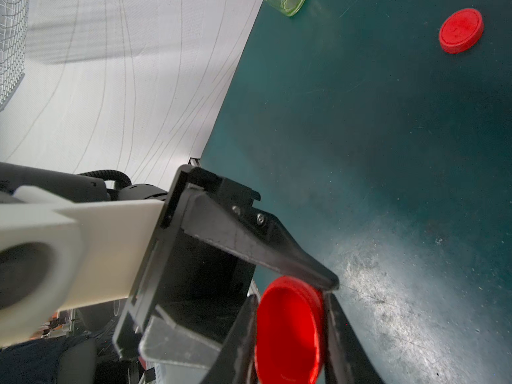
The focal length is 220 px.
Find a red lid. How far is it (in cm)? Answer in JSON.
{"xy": [463, 28], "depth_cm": 21.1}
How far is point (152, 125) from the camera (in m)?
0.53
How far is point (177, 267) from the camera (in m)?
0.12
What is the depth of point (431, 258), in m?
0.21
